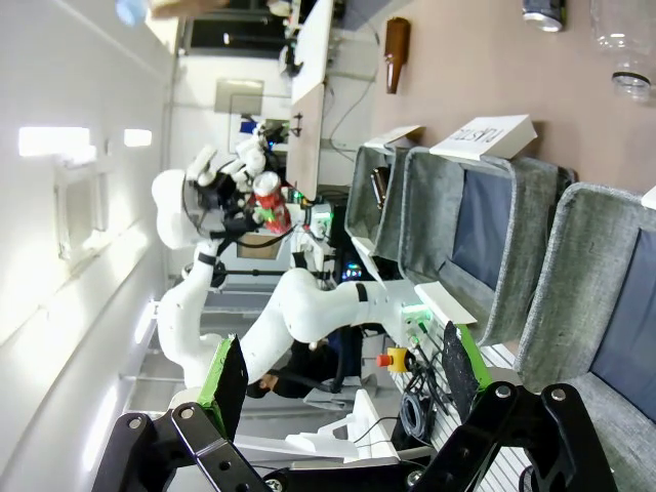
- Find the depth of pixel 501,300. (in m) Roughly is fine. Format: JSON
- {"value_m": 0.4}
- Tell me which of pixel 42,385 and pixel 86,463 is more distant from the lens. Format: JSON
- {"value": "pixel 86,463"}
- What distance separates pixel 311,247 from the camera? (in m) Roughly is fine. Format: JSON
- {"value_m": 2.2}
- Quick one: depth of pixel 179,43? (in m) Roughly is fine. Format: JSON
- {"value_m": 4.7}
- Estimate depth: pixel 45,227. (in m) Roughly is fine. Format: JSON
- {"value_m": 2.1}
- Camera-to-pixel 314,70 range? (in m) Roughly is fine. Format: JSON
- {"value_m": 2.0}
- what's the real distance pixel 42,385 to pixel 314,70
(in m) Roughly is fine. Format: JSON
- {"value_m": 2.7}
